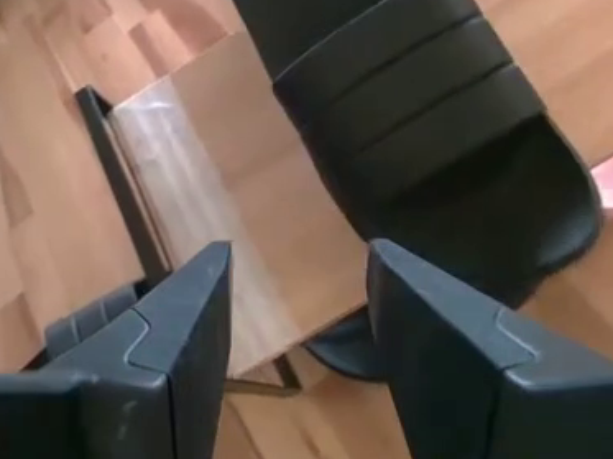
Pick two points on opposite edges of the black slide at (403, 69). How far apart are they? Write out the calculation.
Real size: about 10.0 cm
Opposite edges: (302, 134), (484, 17)
Size in the image = sqrt((484 - 302)^2 + (134 - 17)^2) = 216 px
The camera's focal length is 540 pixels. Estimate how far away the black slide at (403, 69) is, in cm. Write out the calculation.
Distance = focal length * real size / size in the image = 540 * 10.0 / 216 = 25.0 cm
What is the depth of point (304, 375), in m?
0.402
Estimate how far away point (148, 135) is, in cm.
34.8
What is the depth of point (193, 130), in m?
0.341
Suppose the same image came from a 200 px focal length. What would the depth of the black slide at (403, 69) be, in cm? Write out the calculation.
Distance = focal length * real size / size in the image = 200 * 10.0 / 216 = 9.3 cm
